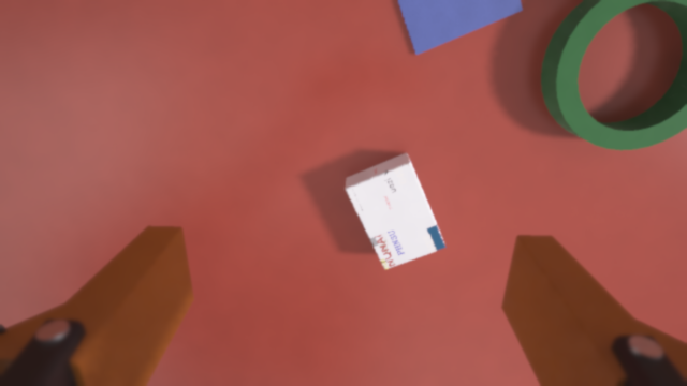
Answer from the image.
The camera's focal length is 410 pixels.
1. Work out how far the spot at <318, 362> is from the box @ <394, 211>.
177 millimeters
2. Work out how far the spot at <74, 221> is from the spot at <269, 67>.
206 millimeters
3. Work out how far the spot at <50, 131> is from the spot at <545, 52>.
354 millimeters
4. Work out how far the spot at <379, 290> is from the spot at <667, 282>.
231 millimeters
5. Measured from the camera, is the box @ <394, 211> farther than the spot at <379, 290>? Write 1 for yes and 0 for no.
0
